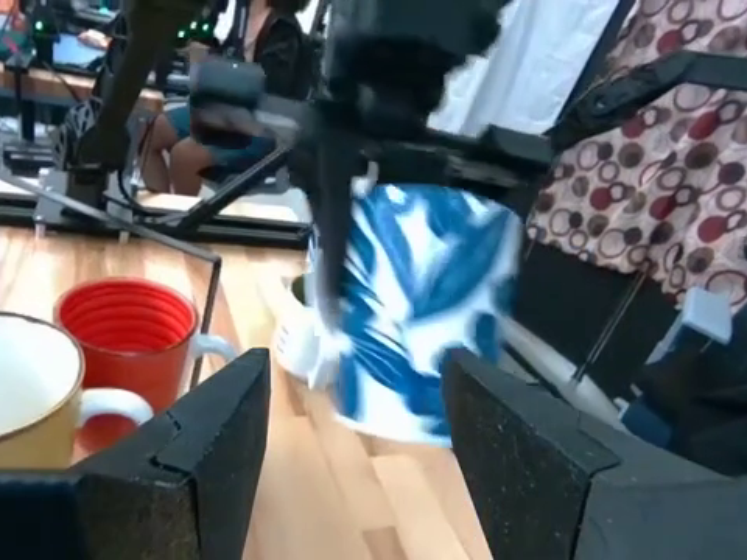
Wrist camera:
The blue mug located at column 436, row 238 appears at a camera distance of 21.5 centimeters.
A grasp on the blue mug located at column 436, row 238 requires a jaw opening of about 6.8 centimeters.
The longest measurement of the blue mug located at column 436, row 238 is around 10.9 centimeters.
